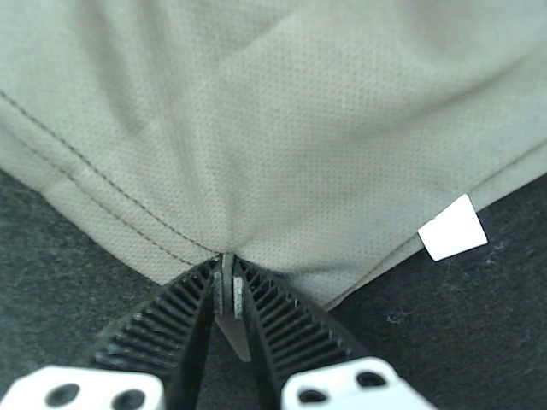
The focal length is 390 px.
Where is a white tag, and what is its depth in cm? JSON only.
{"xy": [453, 229], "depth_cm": 14.5}
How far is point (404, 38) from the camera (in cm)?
12.5
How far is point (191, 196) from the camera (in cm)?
14.1
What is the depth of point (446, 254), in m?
0.14
